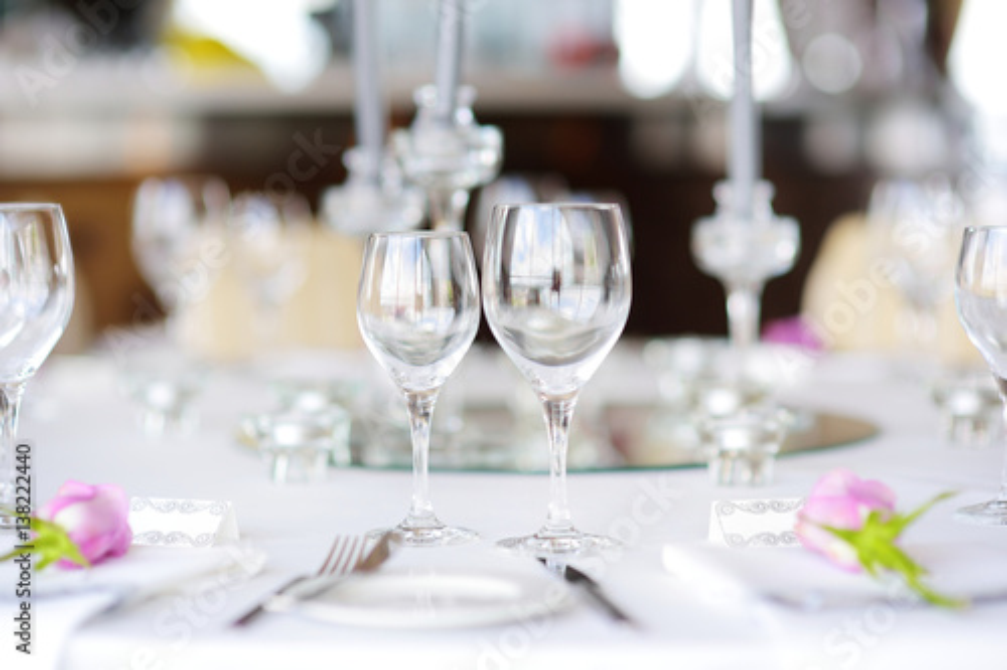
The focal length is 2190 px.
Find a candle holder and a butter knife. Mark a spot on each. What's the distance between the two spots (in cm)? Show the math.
Candle holder: pixel (744, 256), depth: about 189.4 cm
Butter knife: pixel (329, 580), depth: about 119.0 cm
Offset across the image: about 36.4 cm
Depth offset = 189.4 - 119.0 = 70.4 cm
Total distance = sqrt(offset across the image^2 + depth offset^2) = sqrt(36.4^2 + 70.4^2) = 79.3 cm
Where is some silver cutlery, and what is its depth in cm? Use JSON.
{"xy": [329, 568], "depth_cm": 124.5}
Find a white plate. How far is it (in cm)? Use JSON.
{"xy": [438, 598], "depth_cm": 115.9}
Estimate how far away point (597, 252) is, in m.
1.274
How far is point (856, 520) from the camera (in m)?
1.206
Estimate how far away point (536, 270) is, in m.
1.268
